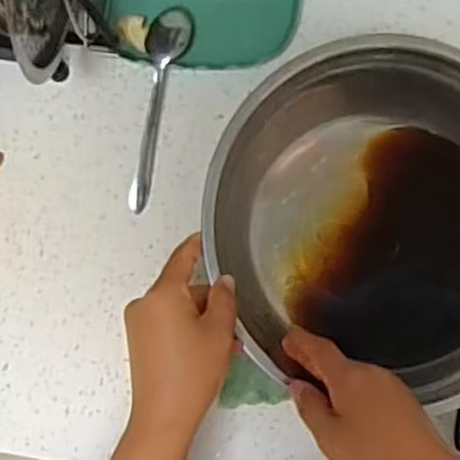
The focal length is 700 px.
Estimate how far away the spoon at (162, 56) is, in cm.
56.9
